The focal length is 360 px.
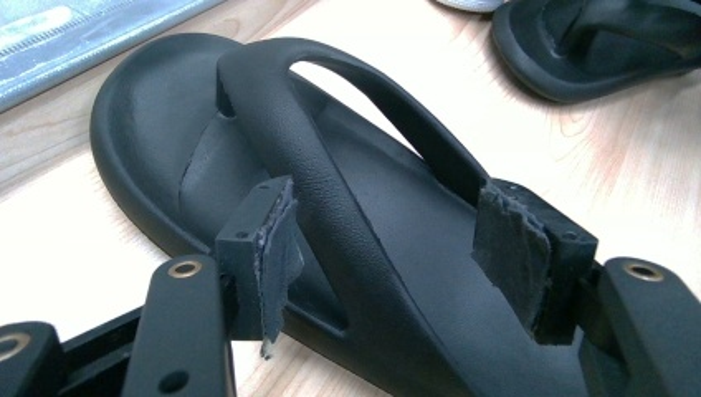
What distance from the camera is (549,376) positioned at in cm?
15.2

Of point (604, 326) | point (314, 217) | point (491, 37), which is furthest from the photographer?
point (491, 37)

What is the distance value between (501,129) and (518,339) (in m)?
0.145

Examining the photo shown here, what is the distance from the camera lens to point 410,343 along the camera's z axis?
12.8cm

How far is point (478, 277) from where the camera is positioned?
171 mm

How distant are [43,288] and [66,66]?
0.376 ft

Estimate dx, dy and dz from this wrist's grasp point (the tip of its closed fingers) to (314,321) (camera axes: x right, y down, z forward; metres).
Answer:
(-0.023, 0.045, 0.024)

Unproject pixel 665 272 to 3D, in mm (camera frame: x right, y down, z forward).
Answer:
(58, 14, 66)

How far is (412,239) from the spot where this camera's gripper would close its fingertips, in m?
0.065

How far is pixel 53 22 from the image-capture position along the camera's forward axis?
0.195 metres

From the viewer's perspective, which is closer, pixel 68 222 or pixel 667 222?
pixel 68 222

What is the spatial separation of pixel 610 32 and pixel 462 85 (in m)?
0.128

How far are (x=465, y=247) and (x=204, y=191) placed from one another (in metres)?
0.126

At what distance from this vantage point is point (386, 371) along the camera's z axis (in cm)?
13.3

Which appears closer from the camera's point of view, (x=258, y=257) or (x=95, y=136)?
(x=258, y=257)

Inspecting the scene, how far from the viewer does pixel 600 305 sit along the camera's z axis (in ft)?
0.216

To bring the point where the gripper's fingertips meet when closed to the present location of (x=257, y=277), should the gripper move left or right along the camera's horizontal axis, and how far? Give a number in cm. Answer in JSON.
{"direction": "left", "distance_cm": 2.8}

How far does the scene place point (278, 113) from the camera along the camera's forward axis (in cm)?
13.4

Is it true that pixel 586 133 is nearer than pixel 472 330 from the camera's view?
No

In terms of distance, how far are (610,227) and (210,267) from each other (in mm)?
256

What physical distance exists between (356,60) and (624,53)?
0.264 meters

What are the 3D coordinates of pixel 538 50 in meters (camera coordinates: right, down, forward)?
(0.145, -0.115, 0.276)

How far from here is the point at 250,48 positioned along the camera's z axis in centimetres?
15.5

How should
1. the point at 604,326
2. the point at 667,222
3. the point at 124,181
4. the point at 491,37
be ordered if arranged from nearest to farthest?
1. the point at 604,326
2. the point at 124,181
3. the point at 667,222
4. the point at 491,37

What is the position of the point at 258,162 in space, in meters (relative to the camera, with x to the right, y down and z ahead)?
(-0.044, -0.017, 0.172)

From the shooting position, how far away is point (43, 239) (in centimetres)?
15.0

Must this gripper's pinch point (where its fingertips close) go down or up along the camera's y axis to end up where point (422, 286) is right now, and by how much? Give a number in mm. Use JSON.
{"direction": "down", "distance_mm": 38}
